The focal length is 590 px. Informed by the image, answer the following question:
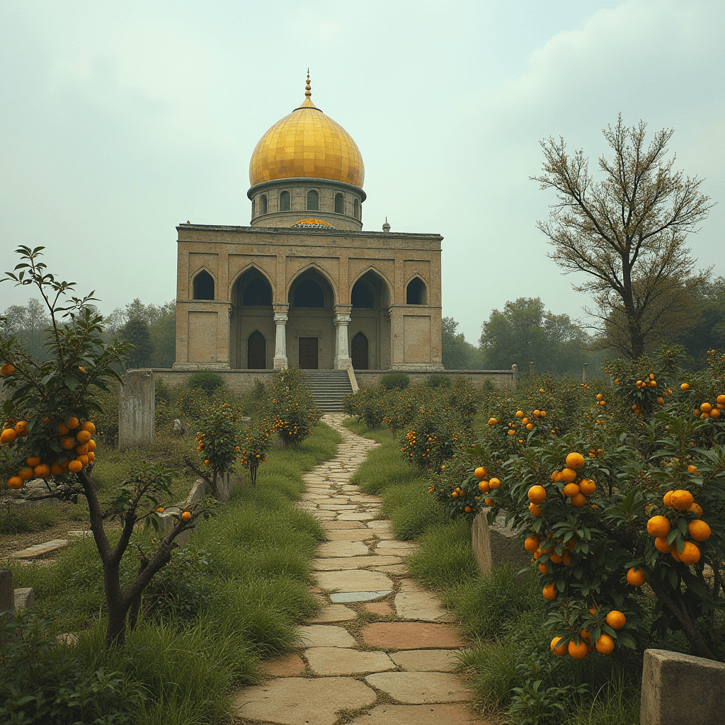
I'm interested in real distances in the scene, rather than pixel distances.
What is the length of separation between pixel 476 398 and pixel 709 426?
33.5ft

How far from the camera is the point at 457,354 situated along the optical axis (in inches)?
2279

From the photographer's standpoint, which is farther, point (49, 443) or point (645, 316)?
point (645, 316)

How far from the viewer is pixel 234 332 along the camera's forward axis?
29.3 metres

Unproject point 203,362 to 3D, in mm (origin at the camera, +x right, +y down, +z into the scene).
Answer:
(-7027, -16, 26047)

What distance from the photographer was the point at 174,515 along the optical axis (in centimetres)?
329

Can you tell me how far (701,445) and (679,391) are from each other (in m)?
1.57

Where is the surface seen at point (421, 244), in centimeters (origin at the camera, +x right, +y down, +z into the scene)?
(278, -554, 2770)

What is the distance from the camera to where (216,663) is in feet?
8.80

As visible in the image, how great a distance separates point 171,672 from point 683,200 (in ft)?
56.5

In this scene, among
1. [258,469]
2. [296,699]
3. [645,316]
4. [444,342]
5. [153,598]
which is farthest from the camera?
[444,342]

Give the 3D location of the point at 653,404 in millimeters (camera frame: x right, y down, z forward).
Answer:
(2869, 416, 5816)

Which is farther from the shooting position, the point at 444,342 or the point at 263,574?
the point at 444,342

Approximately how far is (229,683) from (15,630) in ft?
3.16

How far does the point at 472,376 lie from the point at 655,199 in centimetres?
1174

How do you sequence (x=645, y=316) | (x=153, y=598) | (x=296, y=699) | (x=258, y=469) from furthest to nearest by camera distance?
(x=645, y=316), (x=258, y=469), (x=153, y=598), (x=296, y=699)

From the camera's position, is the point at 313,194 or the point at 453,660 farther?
the point at 313,194

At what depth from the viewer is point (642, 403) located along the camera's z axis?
19.2 feet

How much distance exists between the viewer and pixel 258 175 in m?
31.1

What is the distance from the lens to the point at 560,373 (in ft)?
173

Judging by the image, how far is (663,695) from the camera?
1.98m

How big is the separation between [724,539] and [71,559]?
387 centimetres

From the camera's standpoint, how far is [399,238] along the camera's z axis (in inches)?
1085
